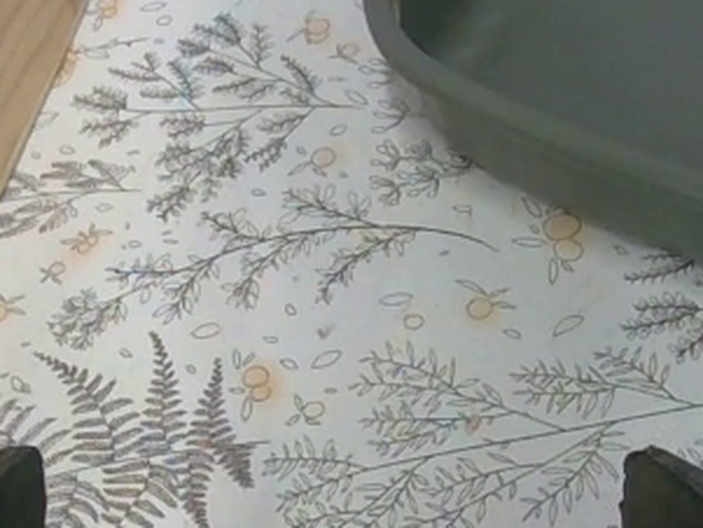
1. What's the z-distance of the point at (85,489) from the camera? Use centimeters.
32.8
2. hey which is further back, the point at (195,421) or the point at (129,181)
point at (129,181)
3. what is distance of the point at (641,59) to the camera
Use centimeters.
38.6
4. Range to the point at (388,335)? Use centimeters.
34.2
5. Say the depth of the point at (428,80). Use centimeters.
31.8
